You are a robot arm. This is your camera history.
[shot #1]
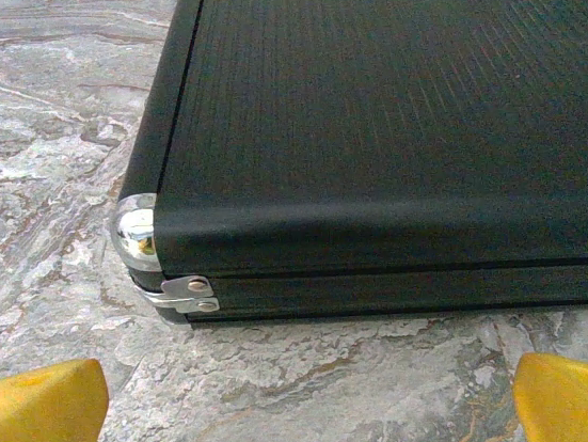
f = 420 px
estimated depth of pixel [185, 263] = 11.3 cm
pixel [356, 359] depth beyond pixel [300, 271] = 3.4 cm
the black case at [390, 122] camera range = 13.1 cm
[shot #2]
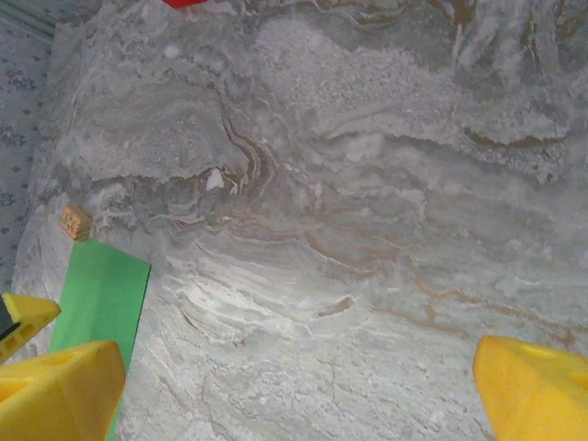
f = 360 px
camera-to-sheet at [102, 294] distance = 38.3 cm
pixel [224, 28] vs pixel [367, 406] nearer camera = pixel [367, 406]
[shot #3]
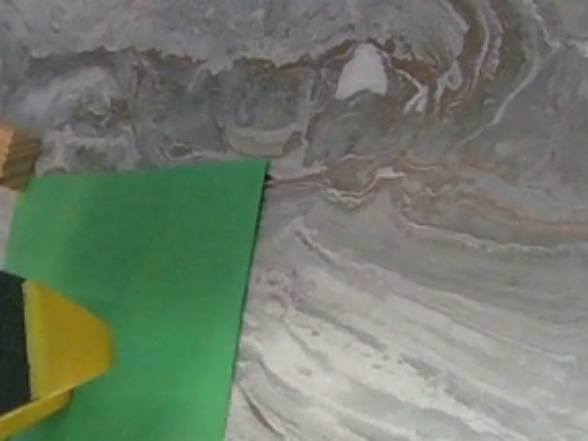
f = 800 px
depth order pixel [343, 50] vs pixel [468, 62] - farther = pixel [343, 50]
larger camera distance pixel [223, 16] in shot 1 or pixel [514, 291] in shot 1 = pixel [223, 16] in shot 1
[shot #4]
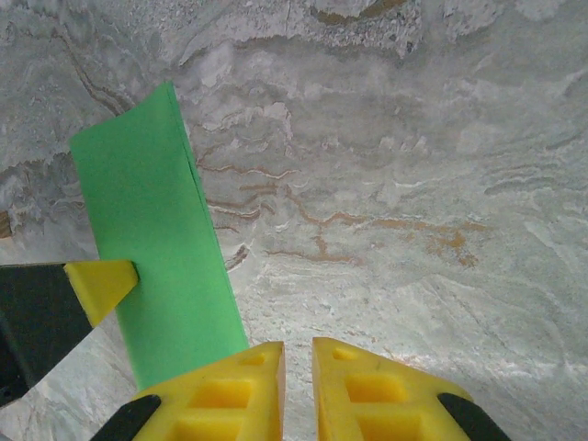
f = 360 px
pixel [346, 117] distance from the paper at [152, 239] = 14.5 cm
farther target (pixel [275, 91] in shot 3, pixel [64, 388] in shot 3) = pixel [275, 91] in shot 3
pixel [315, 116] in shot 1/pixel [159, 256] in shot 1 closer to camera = pixel [159, 256] in shot 1
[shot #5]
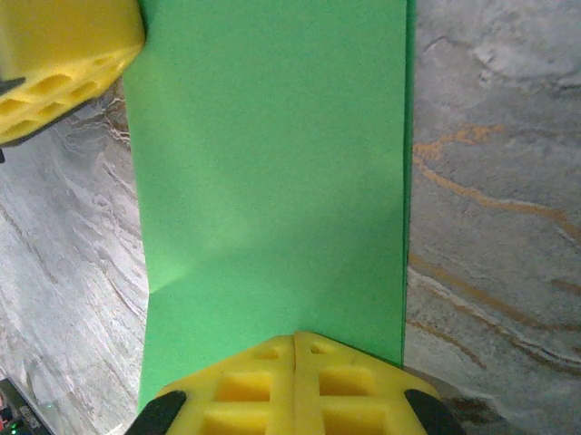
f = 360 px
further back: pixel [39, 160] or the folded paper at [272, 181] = pixel [39, 160]
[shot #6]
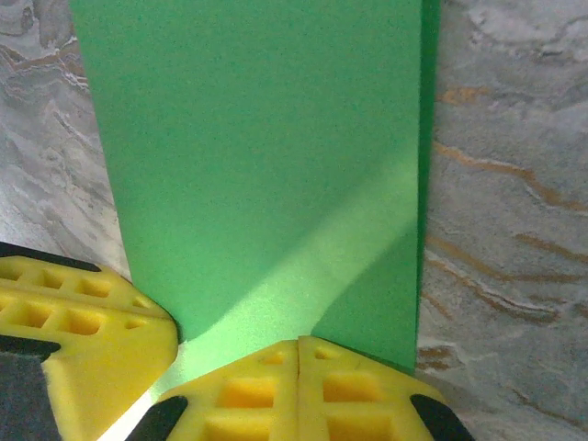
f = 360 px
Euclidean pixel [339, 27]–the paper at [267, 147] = 2.9 cm
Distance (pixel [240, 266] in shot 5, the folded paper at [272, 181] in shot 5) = 2.9 cm
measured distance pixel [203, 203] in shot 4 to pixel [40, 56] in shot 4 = 21.1 cm
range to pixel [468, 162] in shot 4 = 10.9 cm
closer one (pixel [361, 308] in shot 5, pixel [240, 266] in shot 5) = pixel [361, 308] in shot 5
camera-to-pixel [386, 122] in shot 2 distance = 20.0 cm
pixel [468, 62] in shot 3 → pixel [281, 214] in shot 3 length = 8.0 cm
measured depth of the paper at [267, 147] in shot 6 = 8.3 cm
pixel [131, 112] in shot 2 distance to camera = 41.2 cm
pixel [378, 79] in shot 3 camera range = 25.2 cm
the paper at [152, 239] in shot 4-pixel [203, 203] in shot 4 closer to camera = pixel [203, 203] in shot 4
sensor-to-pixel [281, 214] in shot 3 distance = 27.1 cm
